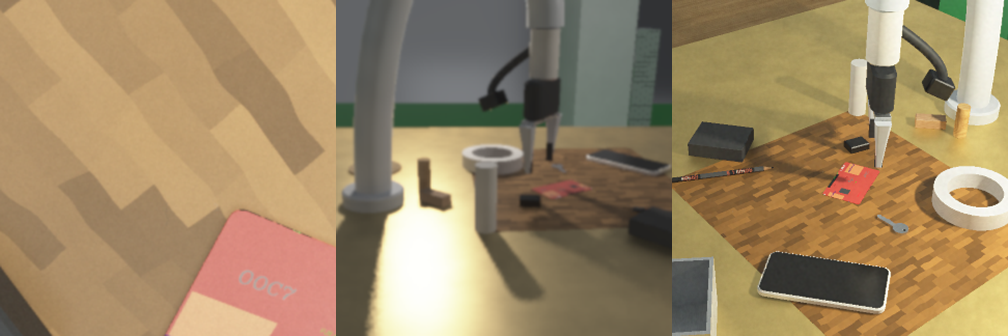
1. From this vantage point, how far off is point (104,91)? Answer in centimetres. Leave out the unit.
12.9
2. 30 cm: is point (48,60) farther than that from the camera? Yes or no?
no
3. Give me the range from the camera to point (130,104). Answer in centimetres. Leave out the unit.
12.9
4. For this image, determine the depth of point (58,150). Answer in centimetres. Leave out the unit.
13.5
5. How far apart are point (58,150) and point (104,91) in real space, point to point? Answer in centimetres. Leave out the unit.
1.7
